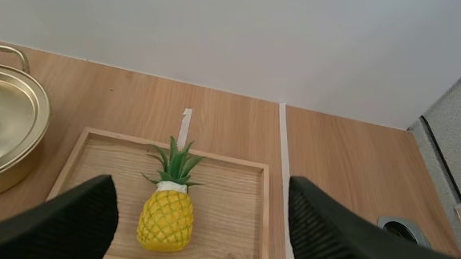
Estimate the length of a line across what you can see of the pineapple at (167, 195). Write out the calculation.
Physical size ≈ 11.9 cm
Edges: (159, 250), (176, 143)
Apparent size = √((176 - 159)² + (250 - 143)²) = 108 px
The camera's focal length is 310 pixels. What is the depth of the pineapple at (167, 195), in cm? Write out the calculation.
Depth = focal length × physical size / apparent size = 310 × 11.9 / 108 = 34.2 cm
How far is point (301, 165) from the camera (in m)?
0.491
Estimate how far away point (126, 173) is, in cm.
40.5
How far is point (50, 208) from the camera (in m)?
0.082
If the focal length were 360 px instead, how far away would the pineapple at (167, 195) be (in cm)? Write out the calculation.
Depth = focal length × physical size / apparent size = 360 × 11.9 / 108 = 39.7 cm
